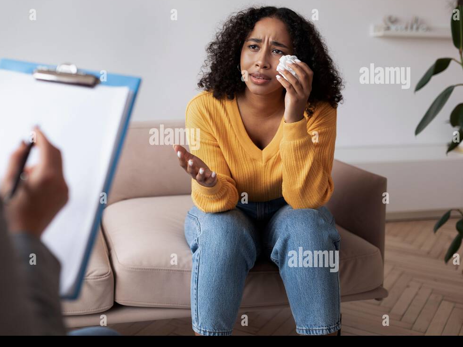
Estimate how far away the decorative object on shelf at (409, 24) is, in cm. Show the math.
Edges: (382, 25), (430, 27)
Real span ≈ 28.4 cm
Span in the image = √((430 − 382)² + (27 − 25)²) = 48 px
Focal length ≈ 510 px
Depth = focal length × real span / span in the image = 510 × 28.4 / 48 = 301.8 cm
